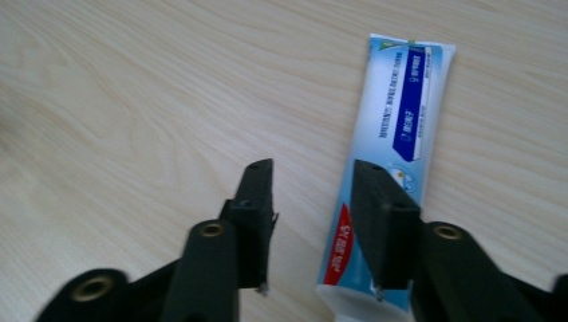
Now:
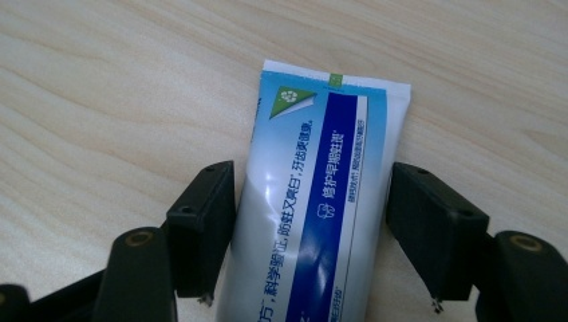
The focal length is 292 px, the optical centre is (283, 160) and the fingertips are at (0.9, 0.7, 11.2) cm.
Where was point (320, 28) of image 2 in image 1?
[401, 22]
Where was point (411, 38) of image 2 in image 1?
[454, 28]
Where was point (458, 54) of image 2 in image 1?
[483, 36]
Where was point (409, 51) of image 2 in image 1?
[453, 33]
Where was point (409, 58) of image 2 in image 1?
[452, 37]
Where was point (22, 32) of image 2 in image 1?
[236, 20]
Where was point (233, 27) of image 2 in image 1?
[351, 21]
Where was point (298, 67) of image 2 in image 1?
[389, 37]
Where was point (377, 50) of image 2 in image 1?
[434, 32]
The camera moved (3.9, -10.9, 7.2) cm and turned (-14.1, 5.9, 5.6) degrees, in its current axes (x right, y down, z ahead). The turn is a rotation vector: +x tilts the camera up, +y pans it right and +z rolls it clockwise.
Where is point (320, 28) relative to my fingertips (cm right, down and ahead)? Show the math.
In image 1: (401, 22)
Lens distortion: small
Without the rotation = (401, 22) rotated by (14.1, -5.9, -5.6) degrees = (365, -84)
Parallax in y = -84 - 28 = -112 px
Pixels from centre = -84 - 160 = -244 px
Depth = (focal length * move down - pixels from centre * move ahead) / parallax = (292 * (-10.9) - (-244) * 7.2) / (-112) = (-3182.8 - (-1756.8)) / (-112) = -1426 / (-112) = 12.7 cm
Right of the camera = (x - centre x) * depth / focal length = (320 - 283) * 12.7 / 292 = 1.6 cm
Down from the camera = (y - centre y) * depth / focal length = (28 - 160) * 12.7 / 292 = -5.7 cm
From the fingertips = (right, down, depth) - fingertips = (1.6, -5.7, 12.7) - (0.9, 0.7, 11.2) = (0.7, -6.4, 1.5) cm
Between the fingers? no
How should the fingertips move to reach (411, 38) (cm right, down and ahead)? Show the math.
In image 1: (454, 28)
Lens distortion: small
Without the rotation = (454, 28) rotated by (14.1, -5.9, -5.6) degrees = (421, -78)
Parallax in y = -78 - 38 = -116 px
Pixels from centre = -78 - 160 = -238 px
Depth = (focal length * move down - pixels from centre * move ahead) / parallax = (292 * (-10.9) - (-238) * 7.2) / (-116) = (-3182.8 - (-1713.6)) / (-116) = -1469.2 / (-116) = 12.7 cm
Right of the camera = (x - centre x) * depth / focal length = (411 - 283) * 12.7 / 292 = 5.6 cm
Down from the camera = (y - centre y) * depth / focal length = (38 - 160) * 12.7 / 292 = -5.3 cm
From the fingertips = (right, down, depth) - fingertips = (5.6, -5.3, 12.7) - (0.9, 0.7, 11.2) = (4.7, -6.0, 1.5) cm
Between the fingers? no
